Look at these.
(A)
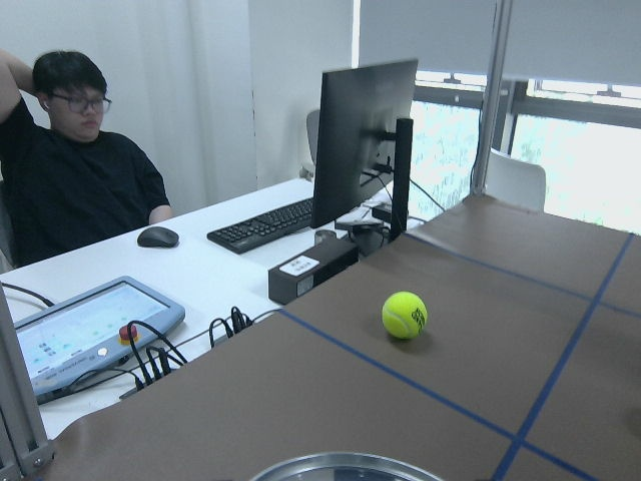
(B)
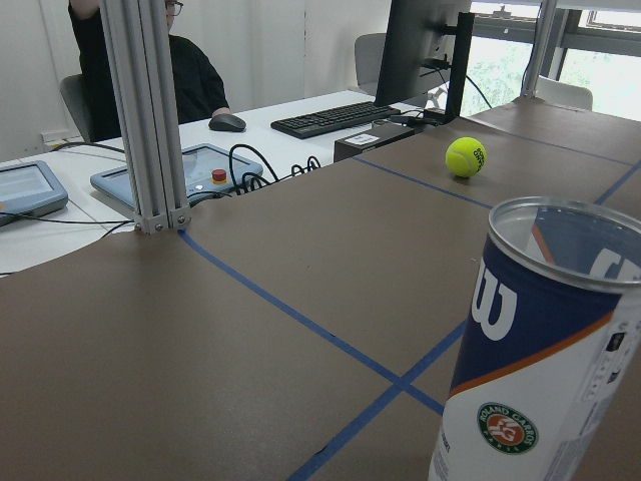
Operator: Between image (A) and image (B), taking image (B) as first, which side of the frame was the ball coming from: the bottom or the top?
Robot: The top.
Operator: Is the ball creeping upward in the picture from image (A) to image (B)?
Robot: Yes.
